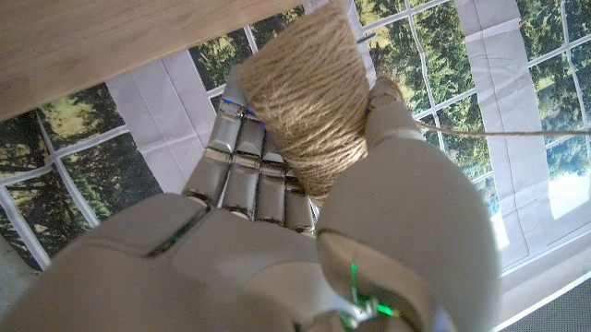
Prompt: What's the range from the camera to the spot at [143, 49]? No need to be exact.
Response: About 13 in.

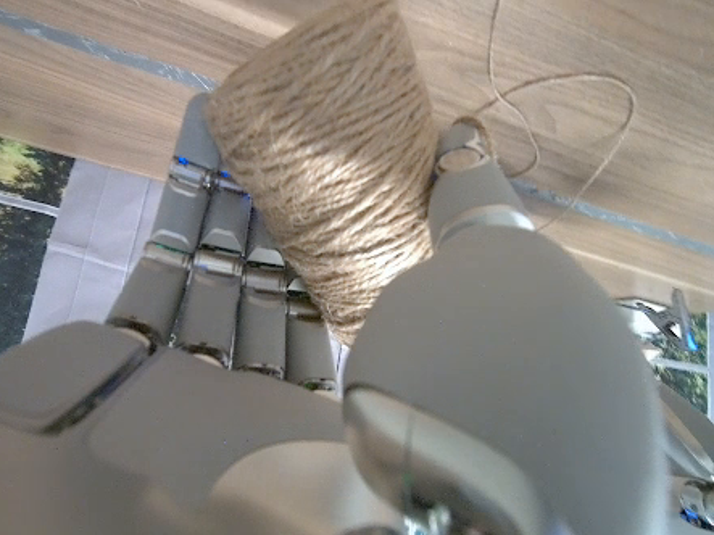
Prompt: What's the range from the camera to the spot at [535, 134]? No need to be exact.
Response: About 13 in.

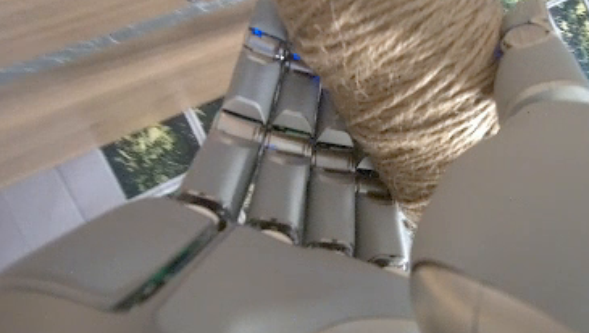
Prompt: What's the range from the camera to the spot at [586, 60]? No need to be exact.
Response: About 26 in.

